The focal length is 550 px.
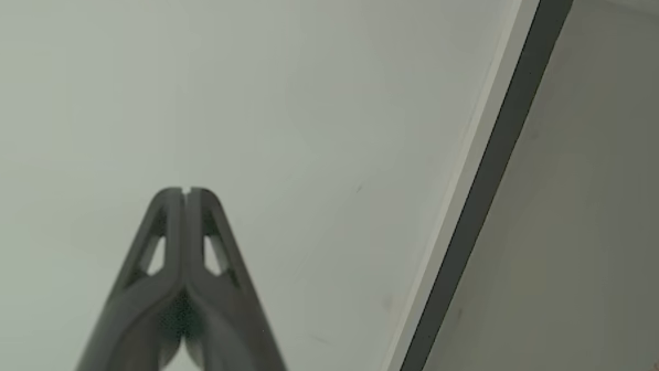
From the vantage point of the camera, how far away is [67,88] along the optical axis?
581 mm

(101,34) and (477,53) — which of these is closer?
(101,34)

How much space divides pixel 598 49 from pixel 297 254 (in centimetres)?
43.9

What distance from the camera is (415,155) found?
75.3cm

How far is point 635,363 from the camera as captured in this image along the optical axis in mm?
622

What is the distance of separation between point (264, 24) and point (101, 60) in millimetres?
194

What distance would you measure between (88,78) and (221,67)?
0.518 feet

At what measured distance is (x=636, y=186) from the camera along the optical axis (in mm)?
638

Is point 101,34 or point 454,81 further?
point 454,81

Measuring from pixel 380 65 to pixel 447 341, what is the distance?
469mm

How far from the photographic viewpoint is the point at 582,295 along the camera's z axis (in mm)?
693

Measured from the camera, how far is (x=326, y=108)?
0.686m

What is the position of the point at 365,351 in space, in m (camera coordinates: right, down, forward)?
(0.051, 0.266, 0.903)

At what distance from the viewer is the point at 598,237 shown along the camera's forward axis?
0.677m

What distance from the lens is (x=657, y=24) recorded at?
2.037ft

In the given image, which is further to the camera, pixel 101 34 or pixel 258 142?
pixel 258 142

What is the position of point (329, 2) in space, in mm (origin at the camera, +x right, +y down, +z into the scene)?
(-3, -208, 625)

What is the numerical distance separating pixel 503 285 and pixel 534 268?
2.59 inches

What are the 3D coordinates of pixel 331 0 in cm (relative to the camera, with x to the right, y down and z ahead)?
(-0.1, -21.0, 62.5)

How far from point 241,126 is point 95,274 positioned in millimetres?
298

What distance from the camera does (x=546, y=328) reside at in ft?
2.417
